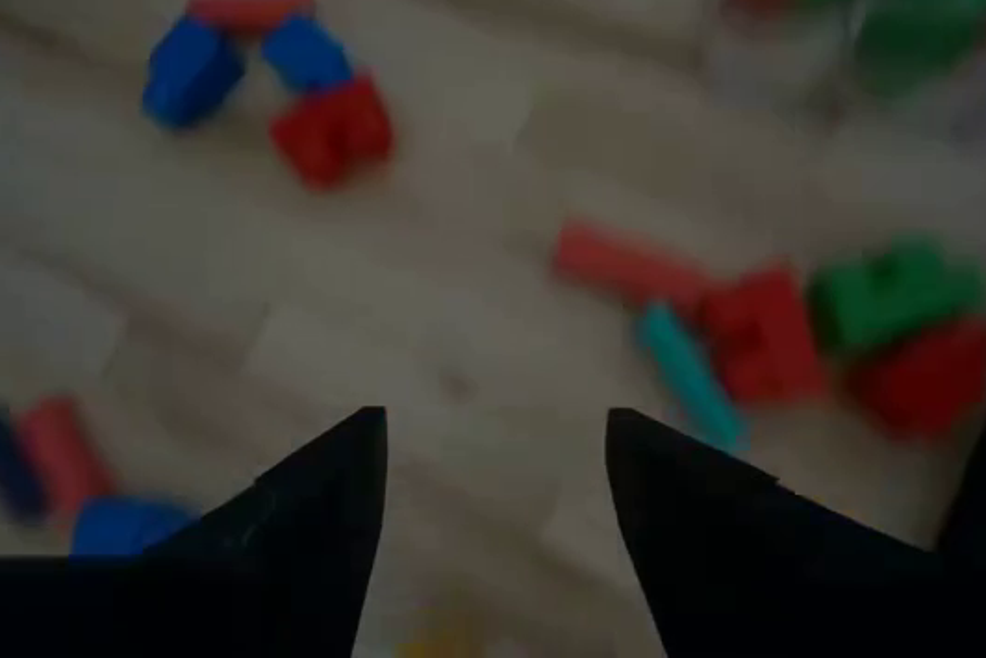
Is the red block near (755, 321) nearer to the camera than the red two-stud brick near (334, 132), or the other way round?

The red block.

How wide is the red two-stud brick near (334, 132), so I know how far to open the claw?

5.9 cm.

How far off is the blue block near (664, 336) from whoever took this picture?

29.2 cm.

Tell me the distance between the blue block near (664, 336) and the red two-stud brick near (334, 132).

20.3 cm.

